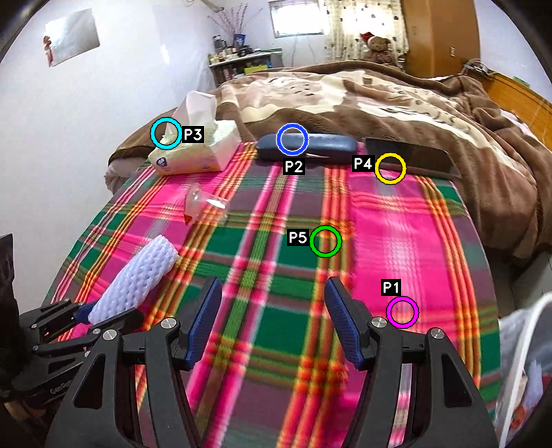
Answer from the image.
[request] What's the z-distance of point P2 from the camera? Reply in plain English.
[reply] About 284 millimetres.
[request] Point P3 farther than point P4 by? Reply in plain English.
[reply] by 62 millimetres
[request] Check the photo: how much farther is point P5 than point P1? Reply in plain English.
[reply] 59 millimetres more distance.
